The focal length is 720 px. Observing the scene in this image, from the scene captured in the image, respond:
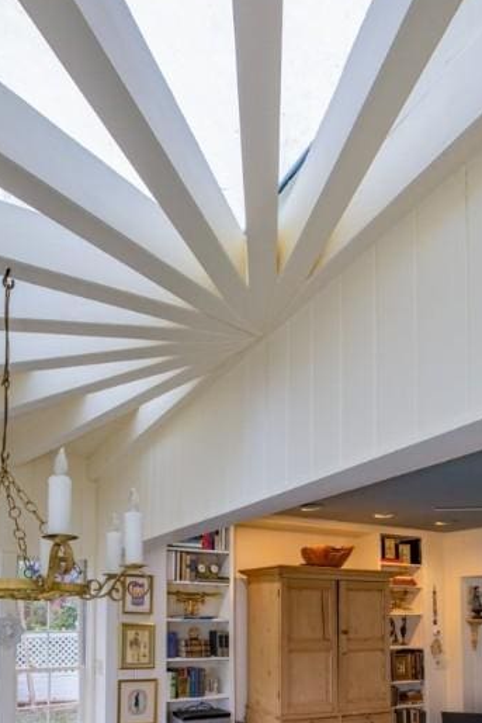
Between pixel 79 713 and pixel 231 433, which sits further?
pixel 79 713

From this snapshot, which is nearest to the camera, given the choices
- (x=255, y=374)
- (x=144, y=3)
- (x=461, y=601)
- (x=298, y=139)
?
(x=144, y=3)

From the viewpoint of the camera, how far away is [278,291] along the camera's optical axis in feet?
7.51

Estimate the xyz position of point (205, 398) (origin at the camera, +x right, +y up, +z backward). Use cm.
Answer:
(-18, -19, -358)

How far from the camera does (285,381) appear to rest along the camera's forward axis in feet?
8.91

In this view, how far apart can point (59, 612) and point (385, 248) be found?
416 centimetres

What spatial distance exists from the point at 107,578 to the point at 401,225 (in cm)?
145

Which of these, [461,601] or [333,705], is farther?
[461,601]

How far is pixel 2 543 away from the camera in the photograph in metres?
4.82

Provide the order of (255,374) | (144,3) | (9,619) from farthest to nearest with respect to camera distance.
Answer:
(9,619) > (255,374) > (144,3)

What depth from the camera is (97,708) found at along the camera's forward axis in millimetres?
5050

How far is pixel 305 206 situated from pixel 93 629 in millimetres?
4325

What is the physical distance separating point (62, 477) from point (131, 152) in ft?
2.90

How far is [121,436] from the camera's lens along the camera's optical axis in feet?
15.0

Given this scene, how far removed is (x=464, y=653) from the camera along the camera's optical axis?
6.70 metres

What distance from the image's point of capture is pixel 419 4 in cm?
118

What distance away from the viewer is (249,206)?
1.70 metres

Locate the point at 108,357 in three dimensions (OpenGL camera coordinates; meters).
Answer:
(-0.50, 0.01, -2.73)

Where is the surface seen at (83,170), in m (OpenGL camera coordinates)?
(-0.37, 0.44, -1.70)

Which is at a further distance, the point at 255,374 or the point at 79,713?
the point at 79,713

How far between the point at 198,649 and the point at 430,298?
436 centimetres

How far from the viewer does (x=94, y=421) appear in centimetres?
365

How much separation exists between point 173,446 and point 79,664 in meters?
2.28
